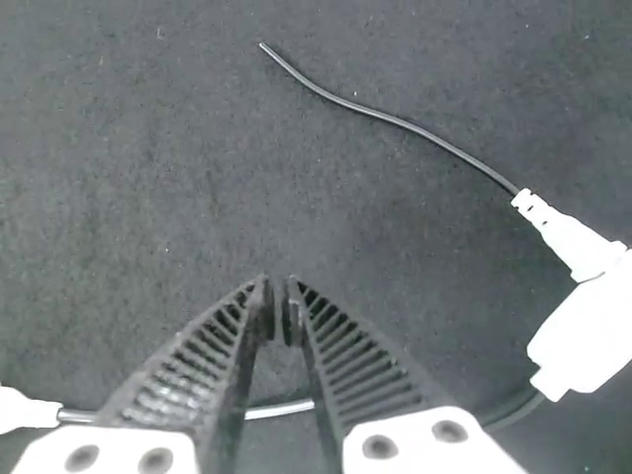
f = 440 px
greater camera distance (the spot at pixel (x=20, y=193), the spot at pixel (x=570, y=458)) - the spot at pixel (x=20, y=193)
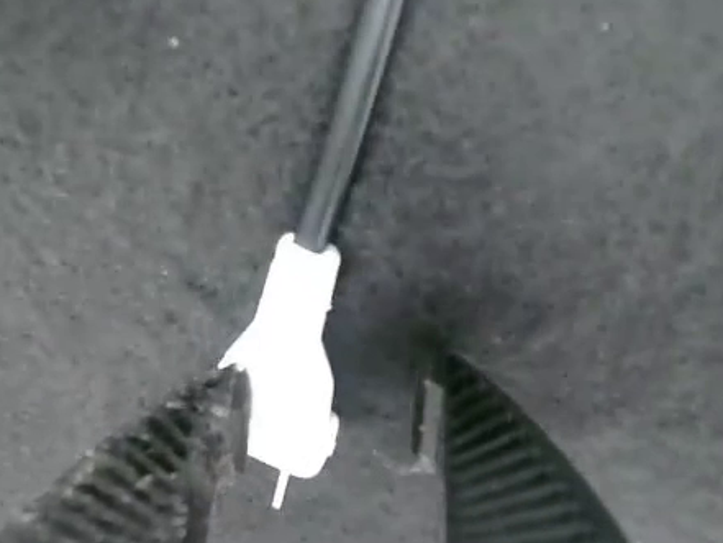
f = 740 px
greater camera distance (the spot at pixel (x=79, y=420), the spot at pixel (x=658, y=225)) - the spot at pixel (x=79, y=420)
